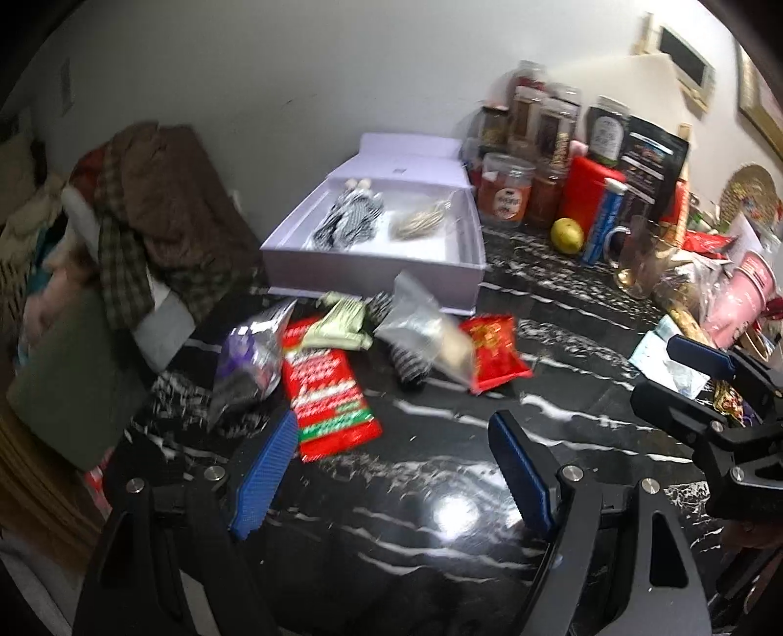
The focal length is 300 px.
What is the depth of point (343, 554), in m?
0.15
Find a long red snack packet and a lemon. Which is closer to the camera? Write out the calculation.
Long red snack packet: pixel (335, 418), depth ≈ 20.6 cm
Lemon: pixel (566, 235), depth ≈ 37.8 cm
Comparison: 20.6 < 37.8
Closer to the camera: long red snack packet
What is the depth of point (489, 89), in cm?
45.3
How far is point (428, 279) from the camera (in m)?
0.28
